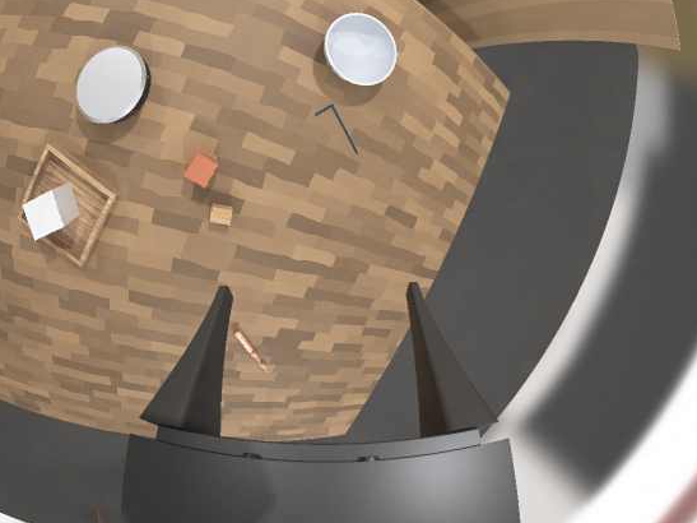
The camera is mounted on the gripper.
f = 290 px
> Is it the spot at pixel <345, 402> or the bowl near <359, 49> that's closer to the camera?
bowl near <359, 49>
> what depth is the spot at pixel <543, 167> at
(Unit: cm) Leave out the unit.
167.3
> Measured from the camera, is the hex key near <340, 123> farther than the can near <112, 86>?
Yep.
